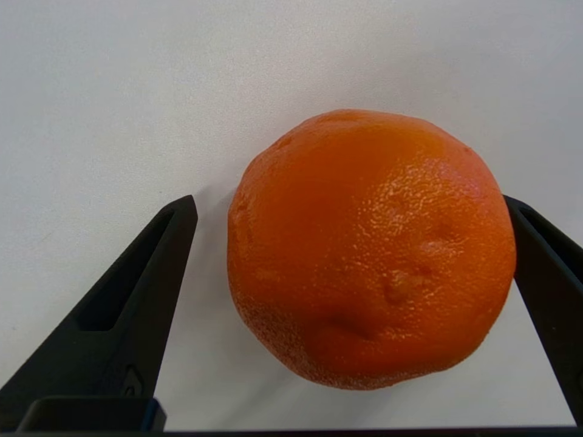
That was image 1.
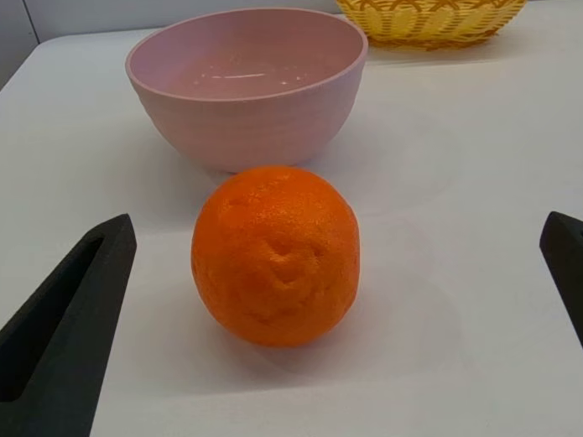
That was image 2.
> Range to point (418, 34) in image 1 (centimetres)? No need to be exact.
Depth: 14 centimetres.
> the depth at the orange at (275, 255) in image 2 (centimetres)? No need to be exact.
About 21 centimetres from the camera.
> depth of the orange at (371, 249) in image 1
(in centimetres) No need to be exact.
7 centimetres, roughly.
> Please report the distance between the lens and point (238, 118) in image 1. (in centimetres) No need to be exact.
Close to 14 centimetres.
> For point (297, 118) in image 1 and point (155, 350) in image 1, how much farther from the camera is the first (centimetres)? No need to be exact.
It's 5 centimetres farther away.
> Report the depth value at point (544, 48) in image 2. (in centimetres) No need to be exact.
Looks like 50 centimetres.
